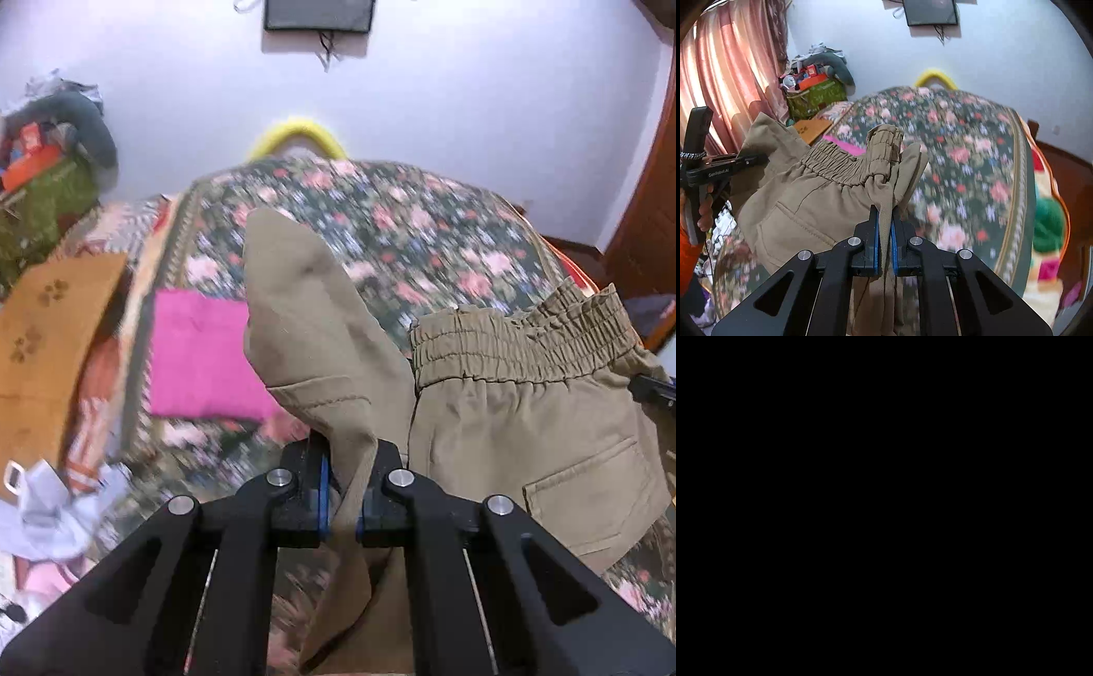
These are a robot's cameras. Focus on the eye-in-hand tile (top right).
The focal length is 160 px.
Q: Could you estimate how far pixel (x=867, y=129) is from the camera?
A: Approximately 603 mm
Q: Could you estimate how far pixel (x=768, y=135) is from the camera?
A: Approximately 215 mm
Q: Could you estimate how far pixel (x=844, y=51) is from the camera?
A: Approximately 1295 mm
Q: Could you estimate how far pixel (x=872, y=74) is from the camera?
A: Approximately 1387 mm
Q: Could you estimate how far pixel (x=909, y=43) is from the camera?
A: Approximately 1013 mm
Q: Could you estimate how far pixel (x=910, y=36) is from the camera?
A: Approximately 958 mm
